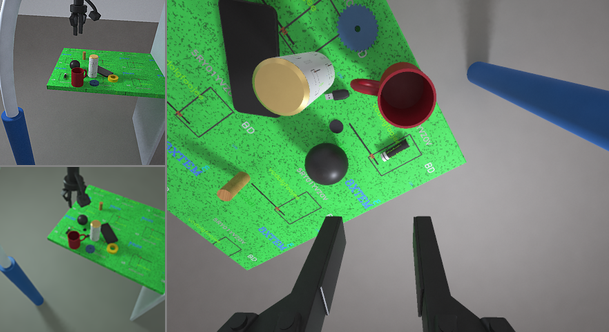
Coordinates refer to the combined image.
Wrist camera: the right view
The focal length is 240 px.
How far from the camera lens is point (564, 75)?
3.386 feet

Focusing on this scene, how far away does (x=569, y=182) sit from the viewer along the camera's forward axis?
129.4 centimetres

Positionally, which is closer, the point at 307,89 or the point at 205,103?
the point at 307,89

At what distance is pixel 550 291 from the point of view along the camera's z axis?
174.4cm

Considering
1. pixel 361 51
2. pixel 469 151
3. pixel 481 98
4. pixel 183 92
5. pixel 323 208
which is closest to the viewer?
pixel 361 51

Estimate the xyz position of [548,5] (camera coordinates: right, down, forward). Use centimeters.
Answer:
(62.0, -62.0, 91.2)

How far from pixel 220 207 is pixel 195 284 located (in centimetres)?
178.9

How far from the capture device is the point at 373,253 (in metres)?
1.544

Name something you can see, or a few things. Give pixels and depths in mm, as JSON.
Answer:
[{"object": "battery", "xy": [394, 150], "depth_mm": 381}, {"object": "can", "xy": [292, 81], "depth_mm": 217}, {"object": "mug", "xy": [401, 95], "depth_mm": 350}, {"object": "phone", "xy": [247, 49], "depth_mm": 316}, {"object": "gear", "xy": [351, 23], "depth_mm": 301}, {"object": "coin", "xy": [336, 127], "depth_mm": 374}]

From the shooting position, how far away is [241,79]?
0.334 meters

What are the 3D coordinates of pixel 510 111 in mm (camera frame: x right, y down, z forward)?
(572, -258, 1105)

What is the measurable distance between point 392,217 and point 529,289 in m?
1.217

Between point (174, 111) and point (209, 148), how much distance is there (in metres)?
0.069

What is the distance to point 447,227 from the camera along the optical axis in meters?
1.444

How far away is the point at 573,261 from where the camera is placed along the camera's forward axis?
159.1 centimetres

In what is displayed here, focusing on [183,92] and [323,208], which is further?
[323,208]

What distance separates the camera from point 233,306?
1.801 metres

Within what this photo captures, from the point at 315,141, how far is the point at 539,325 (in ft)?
8.138
